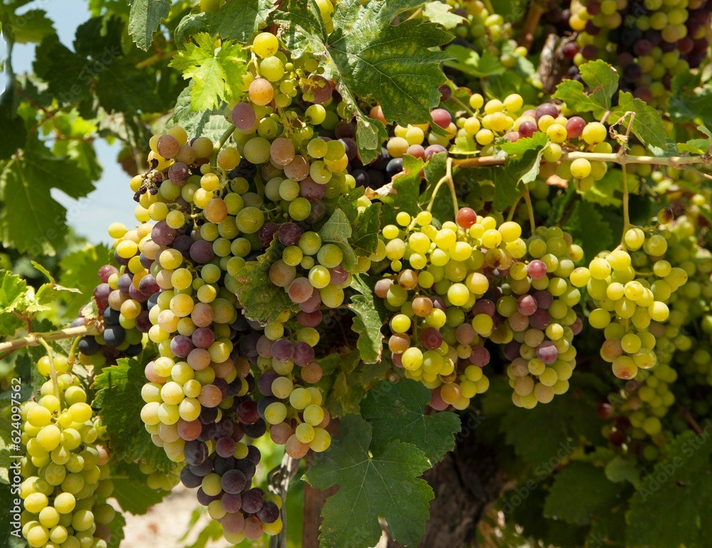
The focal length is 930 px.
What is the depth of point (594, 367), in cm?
105.6
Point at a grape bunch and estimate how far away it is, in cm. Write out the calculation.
Position in the image: (542, 317)
Edges: (533, 406), (550, 227)
Apparent size = √((550 − 533)² + (406 − 227)²) = 180 px
Actual size ≈ 14.3 cm
Distance = focal length × actual size / apparent size = 930 × 14.3 / 180 = 73.9 cm
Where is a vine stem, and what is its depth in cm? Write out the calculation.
Position in the image: (52, 370)
Edges: (40, 336), (60, 410)
Apparent size = √((60 − 40)² + (410 − 336)²) = 77 px
Actual size ≈ 5.9 cm
Distance = focal length × actual size / apparent size = 930 × 5.9 / 77 = 71.3 cm
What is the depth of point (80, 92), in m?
1.043
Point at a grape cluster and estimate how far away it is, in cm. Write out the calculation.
Position in the image: (631, 298)
Edges: (621, 378), (641, 228)
Apparent size = √((641 − 621)² + (378 − 228)²) = 151 px
Actual size ≈ 11.9 cm
Distance = focal length × actual size / apparent size = 930 × 11.9 / 151 = 73.3 cm
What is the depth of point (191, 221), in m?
0.672
